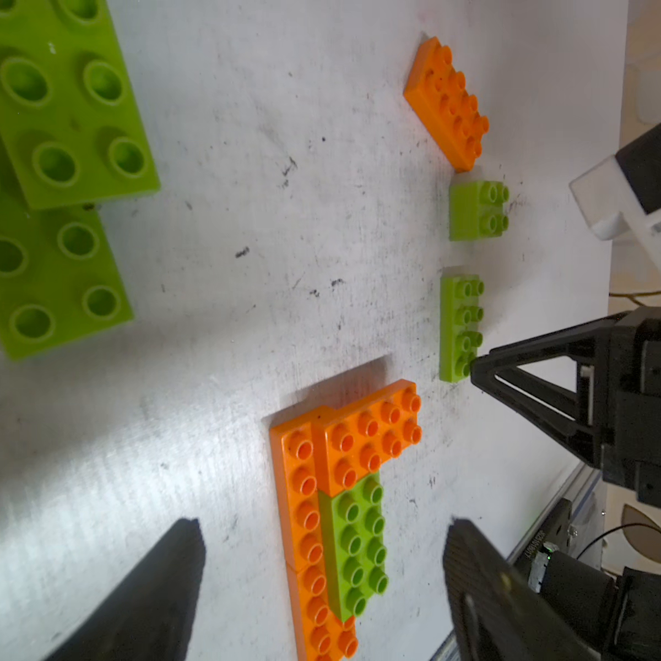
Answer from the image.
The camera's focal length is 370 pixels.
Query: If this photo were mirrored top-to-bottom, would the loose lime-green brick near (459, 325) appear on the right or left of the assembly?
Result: right
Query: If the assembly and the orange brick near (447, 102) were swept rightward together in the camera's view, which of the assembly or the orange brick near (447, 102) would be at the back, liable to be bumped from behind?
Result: the assembly
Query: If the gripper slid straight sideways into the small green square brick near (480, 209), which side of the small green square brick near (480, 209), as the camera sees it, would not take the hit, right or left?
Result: right
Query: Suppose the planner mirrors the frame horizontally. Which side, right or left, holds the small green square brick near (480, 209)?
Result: left
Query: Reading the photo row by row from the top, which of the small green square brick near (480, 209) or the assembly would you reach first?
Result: the small green square brick
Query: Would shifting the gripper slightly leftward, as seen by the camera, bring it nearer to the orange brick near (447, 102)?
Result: no
